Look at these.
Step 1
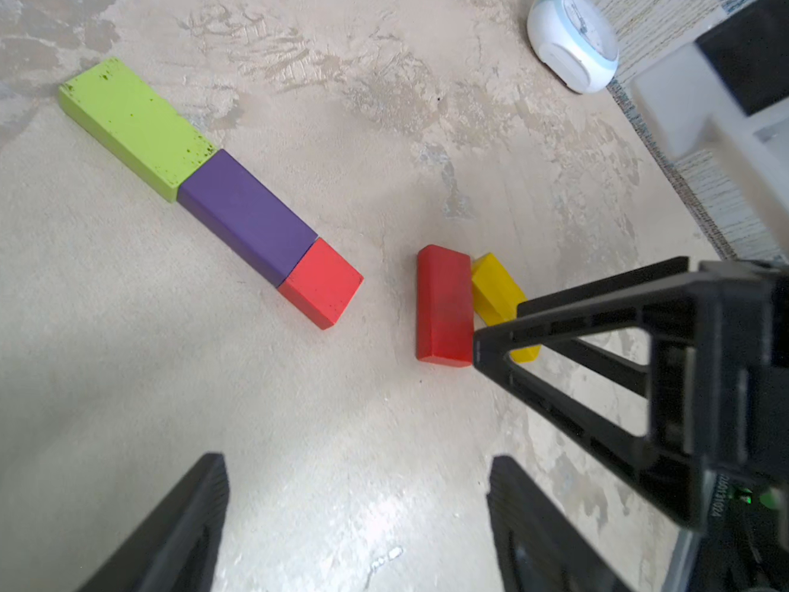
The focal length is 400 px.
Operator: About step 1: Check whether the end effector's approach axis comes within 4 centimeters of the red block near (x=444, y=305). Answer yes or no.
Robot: No.
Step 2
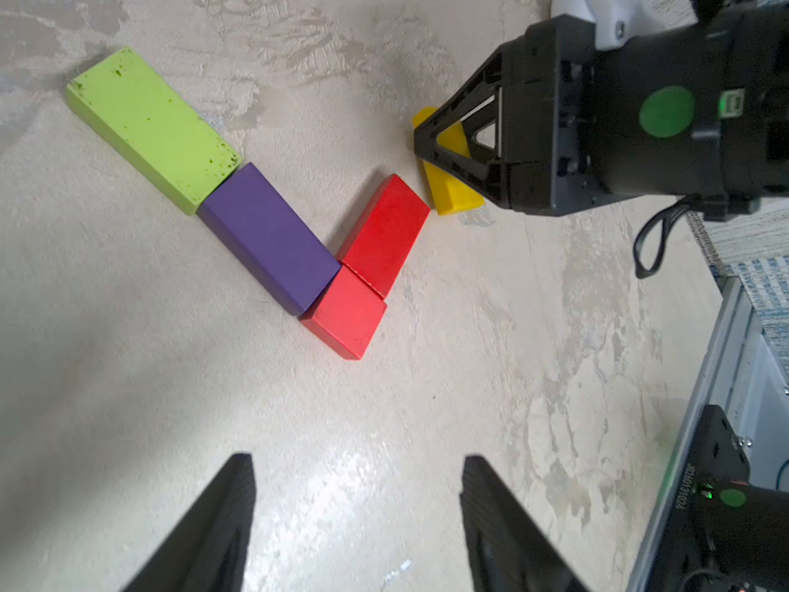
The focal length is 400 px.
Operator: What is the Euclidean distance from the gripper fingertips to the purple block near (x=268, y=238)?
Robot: 10.3 centimeters.
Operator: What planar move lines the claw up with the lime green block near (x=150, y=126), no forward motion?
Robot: Left: 8.5 centimeters and up: 5.8 centimeters.
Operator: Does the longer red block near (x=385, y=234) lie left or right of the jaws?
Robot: Right.
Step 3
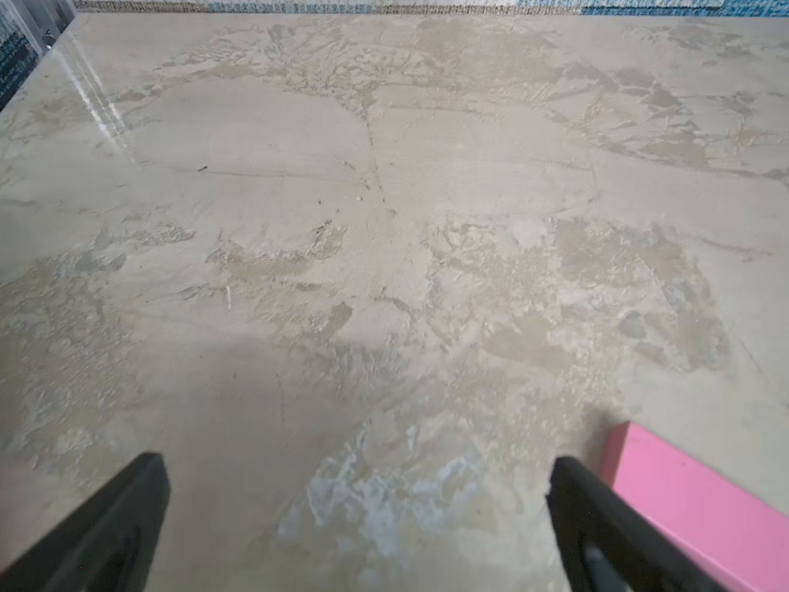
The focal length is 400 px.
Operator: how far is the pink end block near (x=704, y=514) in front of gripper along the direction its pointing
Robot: 1.7 centimeters.
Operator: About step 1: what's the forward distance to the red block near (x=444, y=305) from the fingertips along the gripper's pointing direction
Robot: 12.6 centimeters.
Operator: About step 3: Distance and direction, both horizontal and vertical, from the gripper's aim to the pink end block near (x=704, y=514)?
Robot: Right: 11.0 centimeters and down: 4.2 centimeters.
